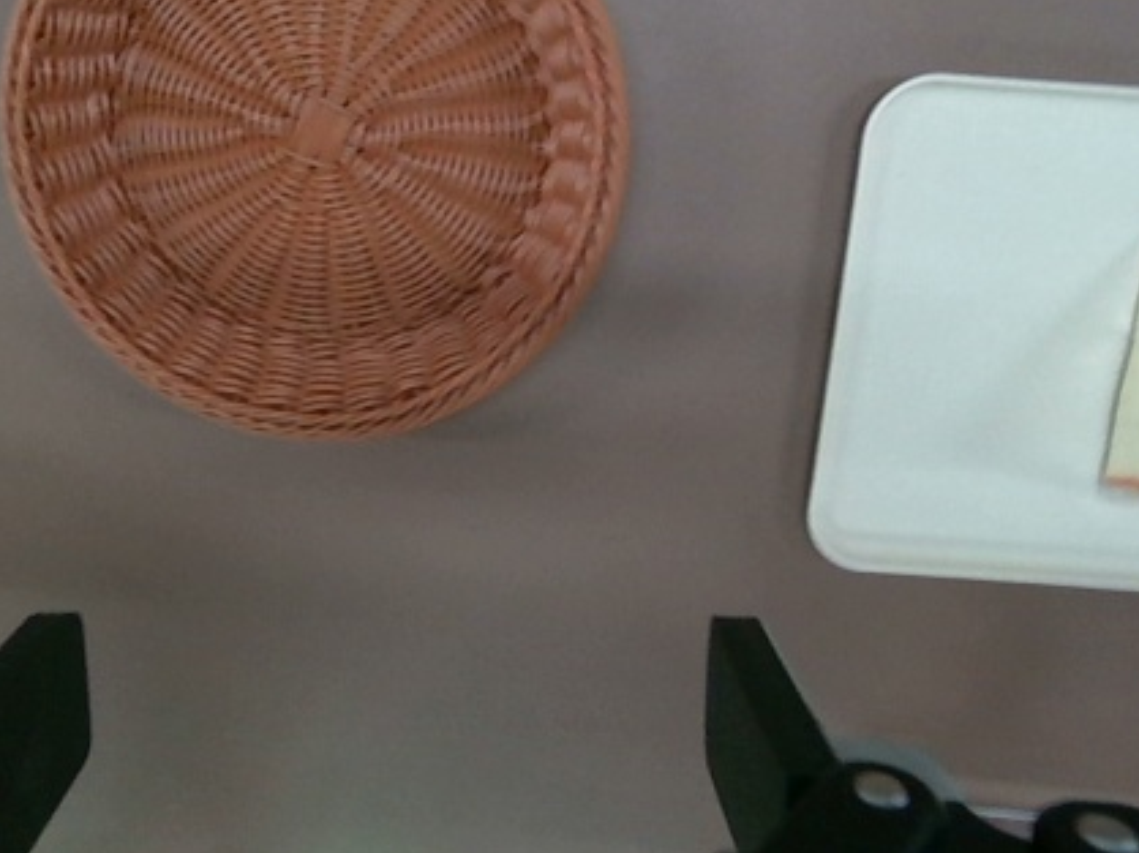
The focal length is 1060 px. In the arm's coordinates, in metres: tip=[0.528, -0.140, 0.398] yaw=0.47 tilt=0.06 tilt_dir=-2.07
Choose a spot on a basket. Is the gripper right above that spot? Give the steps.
Basket: pixel (311, 115)
Where the gripper would land: (492, 246)
Gap right in the image ≈ -0.089 m
Gap up in the image ≈ 0.066 m
Image right, in the arm's axes = (cos(yaw), sin(yaw)) = (cos(0.47), sin(0.47)) = (0.892, 0.453)
Image up, in the arm's axes = (-sin(yaw), cos(yaw)) = (-0.453, 0.892)
Move = gap right × image right + gap up × image up = -0.089 × (0.892, 0.453) + 0.066 × (-0.453, 0.892) = (-0.109, 0.019) m
Goal = tip + move = (0.528, -0.140) + (-0.109, 0.019) = (0.419, -0.121) m
Length of the move = √((-0.109)² + 0.019²) = 0.111 m
Lined up (within 0.02 m)? 0.111 ≥ 0.02, so no
